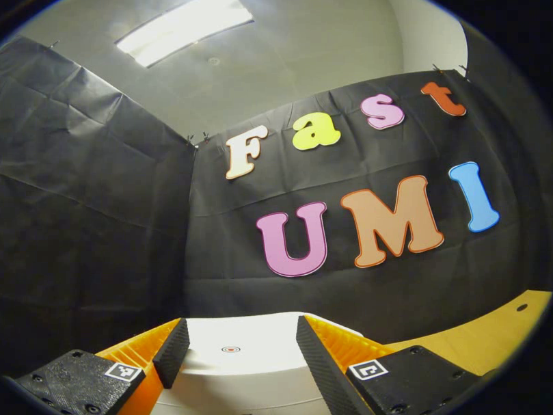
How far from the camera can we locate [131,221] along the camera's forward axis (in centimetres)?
69.8

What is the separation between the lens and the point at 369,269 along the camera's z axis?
642 millimetres

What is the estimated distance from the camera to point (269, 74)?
6.131 feet

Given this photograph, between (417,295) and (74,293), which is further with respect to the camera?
(417,295)

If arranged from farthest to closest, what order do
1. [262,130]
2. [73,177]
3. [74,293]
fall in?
[262,130] → [73,177] → [74,293]

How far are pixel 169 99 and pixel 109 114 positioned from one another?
1630 millimetres

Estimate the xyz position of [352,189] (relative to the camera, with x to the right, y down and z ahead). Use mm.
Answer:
(277, -73, 751)

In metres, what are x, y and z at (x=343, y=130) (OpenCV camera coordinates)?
(0.299, -0.376, 0.854)

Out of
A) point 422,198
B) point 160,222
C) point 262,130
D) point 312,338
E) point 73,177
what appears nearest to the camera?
point 312,338

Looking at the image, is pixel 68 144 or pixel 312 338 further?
pixel 68 144

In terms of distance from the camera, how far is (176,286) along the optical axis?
2.804ft

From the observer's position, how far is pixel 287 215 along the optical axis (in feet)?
2.73

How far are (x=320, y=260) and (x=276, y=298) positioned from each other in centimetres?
22.9

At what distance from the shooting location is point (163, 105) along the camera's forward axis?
1946mm

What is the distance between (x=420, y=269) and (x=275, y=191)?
0.65m

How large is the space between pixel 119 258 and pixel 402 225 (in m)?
0.98

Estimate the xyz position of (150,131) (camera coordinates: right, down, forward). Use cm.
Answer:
(-61.4, -44.5, 89.1)

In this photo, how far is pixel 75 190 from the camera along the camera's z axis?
0.47 meters

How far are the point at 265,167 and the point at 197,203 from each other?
1.391ft

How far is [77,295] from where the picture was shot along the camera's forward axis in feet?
1.26

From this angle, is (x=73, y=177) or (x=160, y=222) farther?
(x=160, y=222)

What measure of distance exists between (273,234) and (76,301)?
0.75m

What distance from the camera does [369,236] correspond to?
0.67 m
